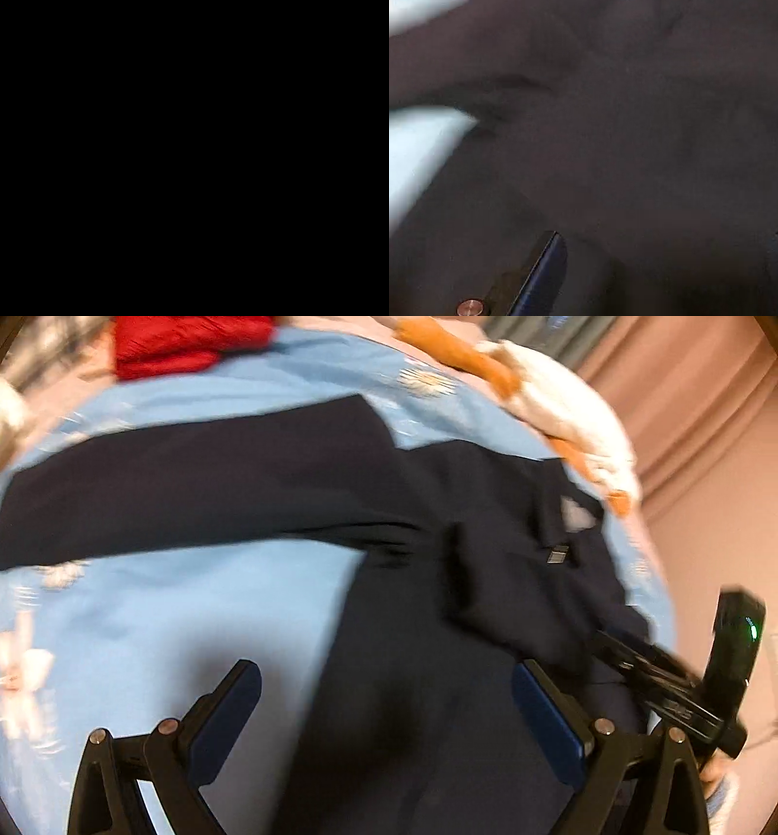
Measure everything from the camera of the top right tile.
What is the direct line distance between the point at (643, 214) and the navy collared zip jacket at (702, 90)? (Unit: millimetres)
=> Roughly 98 millimetres.
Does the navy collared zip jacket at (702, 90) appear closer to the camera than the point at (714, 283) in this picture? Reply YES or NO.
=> NO.
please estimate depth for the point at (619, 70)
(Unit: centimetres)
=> Roughly 25.6 centimetres.
